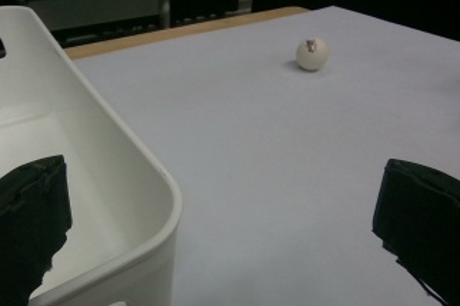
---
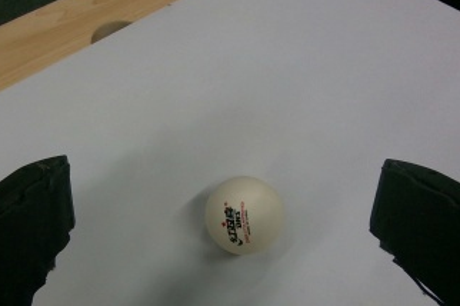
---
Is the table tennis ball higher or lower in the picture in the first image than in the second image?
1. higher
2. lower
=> 1
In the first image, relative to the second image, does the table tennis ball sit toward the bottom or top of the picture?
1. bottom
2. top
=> 2
